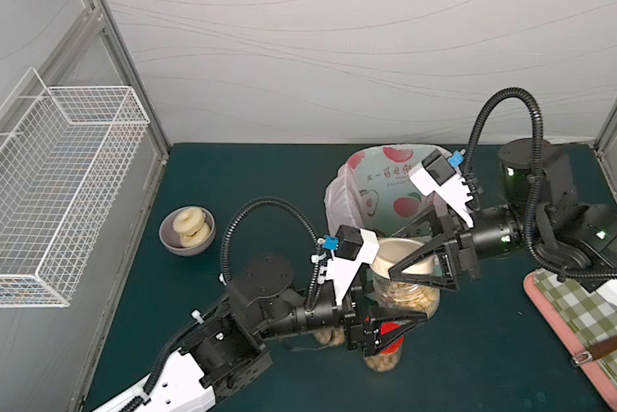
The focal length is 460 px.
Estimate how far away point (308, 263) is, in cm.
52.8
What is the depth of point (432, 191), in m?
0.531
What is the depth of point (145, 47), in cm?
103.4
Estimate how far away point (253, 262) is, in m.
0.519
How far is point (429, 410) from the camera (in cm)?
83.6
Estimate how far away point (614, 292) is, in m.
0.469
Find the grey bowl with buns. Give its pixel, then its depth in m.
(186, 230), 0.983 m
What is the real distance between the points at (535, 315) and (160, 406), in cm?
71.8
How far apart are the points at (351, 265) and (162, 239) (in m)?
0.593
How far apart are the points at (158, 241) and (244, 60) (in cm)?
44.4
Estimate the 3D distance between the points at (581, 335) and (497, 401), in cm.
22.3
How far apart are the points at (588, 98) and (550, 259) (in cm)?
82.2
